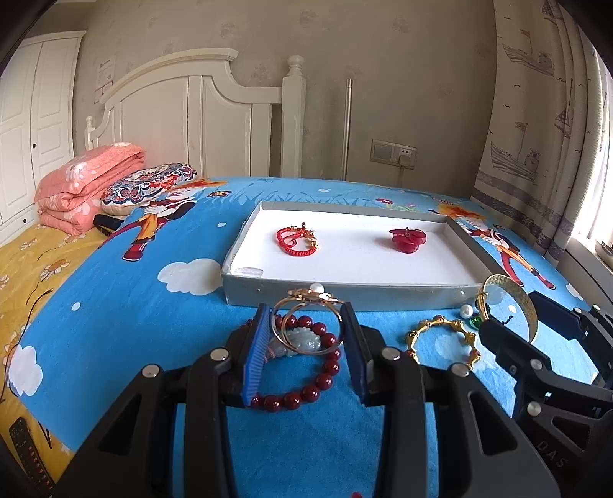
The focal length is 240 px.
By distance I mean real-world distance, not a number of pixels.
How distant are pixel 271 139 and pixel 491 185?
78.4 centimetres

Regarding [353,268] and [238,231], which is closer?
[353,268]

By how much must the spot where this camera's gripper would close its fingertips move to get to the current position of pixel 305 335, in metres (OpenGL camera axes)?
(0.000, -0.023, -0.025)

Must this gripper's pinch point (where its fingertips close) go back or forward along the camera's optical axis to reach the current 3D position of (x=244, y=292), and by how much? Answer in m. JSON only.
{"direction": "forward", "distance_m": 0.049}

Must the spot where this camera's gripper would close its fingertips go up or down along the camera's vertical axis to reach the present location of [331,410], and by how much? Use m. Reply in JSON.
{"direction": "down", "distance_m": 0.060}

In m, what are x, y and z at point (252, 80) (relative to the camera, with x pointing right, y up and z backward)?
(-0.212, 0.686, -0.746)

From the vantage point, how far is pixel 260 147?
2.757ft

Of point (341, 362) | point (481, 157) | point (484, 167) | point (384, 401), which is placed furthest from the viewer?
point (481, 157)

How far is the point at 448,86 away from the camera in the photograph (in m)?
0.60

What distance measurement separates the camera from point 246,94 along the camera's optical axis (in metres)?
0.74

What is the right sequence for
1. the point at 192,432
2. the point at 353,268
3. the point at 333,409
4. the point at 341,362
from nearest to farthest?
1. the point at 192,432
2. the point at 333,409
3. the point at 341,362
4. the point at 353,268

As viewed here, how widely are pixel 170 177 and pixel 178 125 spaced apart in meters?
0.44

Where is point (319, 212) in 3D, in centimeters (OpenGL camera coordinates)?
(1.9, 5.4, -32.2)

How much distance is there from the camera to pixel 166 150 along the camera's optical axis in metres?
0.91

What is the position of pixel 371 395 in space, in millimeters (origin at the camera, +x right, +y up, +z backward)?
(20, -44, -61)

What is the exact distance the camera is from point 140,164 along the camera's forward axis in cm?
92.4

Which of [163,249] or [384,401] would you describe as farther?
[163,249]

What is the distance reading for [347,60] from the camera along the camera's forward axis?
0.65 meters

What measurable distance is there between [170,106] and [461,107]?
1.23 m

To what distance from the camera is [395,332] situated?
17.3 cm

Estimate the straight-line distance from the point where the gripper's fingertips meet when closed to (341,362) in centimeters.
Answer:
5.2

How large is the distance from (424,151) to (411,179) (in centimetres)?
12.3

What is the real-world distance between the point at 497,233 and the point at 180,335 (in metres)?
0.55

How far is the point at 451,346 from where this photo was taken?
0.16 metres

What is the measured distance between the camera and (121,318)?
159mm

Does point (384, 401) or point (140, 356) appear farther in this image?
point (140, 356)

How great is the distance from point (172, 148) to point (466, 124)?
126.1 centimetres
